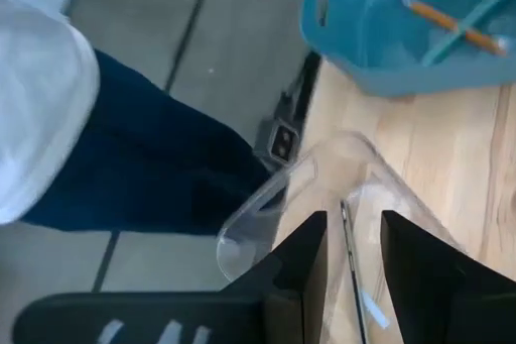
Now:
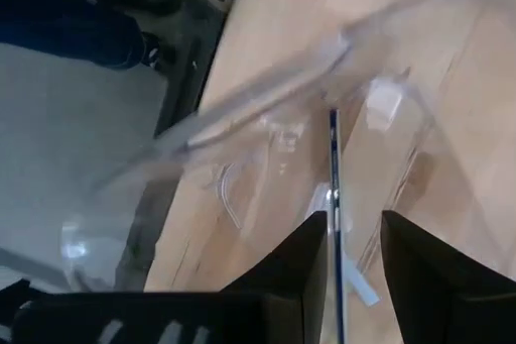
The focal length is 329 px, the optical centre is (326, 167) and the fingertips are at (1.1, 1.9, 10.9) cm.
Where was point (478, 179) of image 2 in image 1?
[441, 216]
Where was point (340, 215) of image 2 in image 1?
[355, 259]
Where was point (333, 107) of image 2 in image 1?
[342, 200]
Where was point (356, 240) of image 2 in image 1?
[368, 277]
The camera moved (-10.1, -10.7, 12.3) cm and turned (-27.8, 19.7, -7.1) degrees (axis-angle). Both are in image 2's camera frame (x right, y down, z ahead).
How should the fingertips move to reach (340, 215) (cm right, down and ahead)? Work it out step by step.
Same point in image 1: (355, 259)
Lens distortion: small
Corrected for the turn = (355, 259) rotated by (27.8, -19.7, 7.1) degrees = (237, 91)
Shift in y = 91 − 215 = -124 px
Pixels from centre = 91 − 167 = -76 px
Depth = (focal length × move down − pixels from centre × move ahead) / shift = (329 × (-10.7) − (-76) × 12.3) / (-124) = (-3520.3 − (-934.8)) / (-124) = -2585.5 / (-124) = 20.9 cm
Right of the camera = (x − centre x) × depth / focal length = (340 − 326) × 20.9 / 329 = 0.9 cm
Down from the camera = (y − centre y) × depth / focal length = (215 − 167) × 20.9 / 329 = 3.0 cm
From the fingertips = (right, down, depth) − fingertips = (0.9, 3.0, 20.9) − (1.1, 1.9, 10.9) = (-0.2, 1.1, 10.0) cm
Between the fingers? no
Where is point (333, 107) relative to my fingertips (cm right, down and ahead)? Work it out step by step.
Same point in image 1: (342, 200)
Lens distortion: small
Corrected for the turn = (342, 200) rotated by (27.8, -19.7, 7.1) degrees = (227, 24)
Shift in x = 227 − 333 = -106 px
Pixels from centre = 227 − 326 = -99 px
Depth = (focal length × move right − pixels from centre × move ahead) / shift = (329 × (-10.1) − (-99) × 12.3) / (-106) = (-3322.9 − (-1217.7)) / (-106) = -2105.2 / (-106) = 19.9 cm
Right of the camera = (x − centre x) × depth / focal length = (333 − 326) × 19.9 / 329 = 0.4 cm
Down from the camera = (y − centre y) × depth / focal length = (107 − 167) × 19.9 / 329 = -3.6 cm
From the fingertips = (right, down, depth) − fingertips = (0.4, -3.6, 19.9) − (1.1, 1.9, 10.9) = (-0.7, -5.5, 9.0) cm
Between the fingers? no
